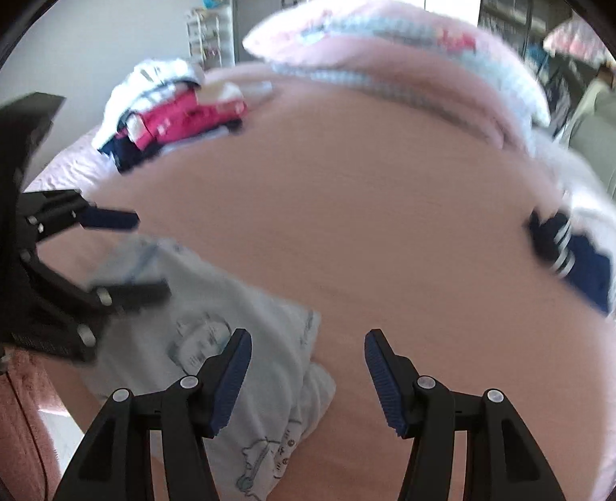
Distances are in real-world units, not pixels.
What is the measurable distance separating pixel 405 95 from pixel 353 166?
1.476 ft

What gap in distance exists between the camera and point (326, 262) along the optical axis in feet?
0.659

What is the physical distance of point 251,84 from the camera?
62.8cm

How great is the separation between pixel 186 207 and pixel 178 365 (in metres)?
0.179

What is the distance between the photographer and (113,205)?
0.260 meters

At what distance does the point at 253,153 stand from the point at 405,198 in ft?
0.691

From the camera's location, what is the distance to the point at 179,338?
134mm

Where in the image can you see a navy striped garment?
[568, 254]

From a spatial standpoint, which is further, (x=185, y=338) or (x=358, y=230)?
(x=358, y=230)

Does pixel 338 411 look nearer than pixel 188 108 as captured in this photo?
Yes

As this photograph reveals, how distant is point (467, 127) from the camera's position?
48.4cm

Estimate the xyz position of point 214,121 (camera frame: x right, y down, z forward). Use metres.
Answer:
(-0.162, -0.225, 0.367)

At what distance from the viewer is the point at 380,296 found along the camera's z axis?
0.591ft

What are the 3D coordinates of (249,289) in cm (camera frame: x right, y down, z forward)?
(-3.9, 2.6, 16.1)

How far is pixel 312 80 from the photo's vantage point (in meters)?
0.682

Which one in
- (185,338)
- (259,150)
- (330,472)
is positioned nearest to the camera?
(330,472)

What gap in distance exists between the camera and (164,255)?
165 mm

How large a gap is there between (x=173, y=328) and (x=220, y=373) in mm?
83
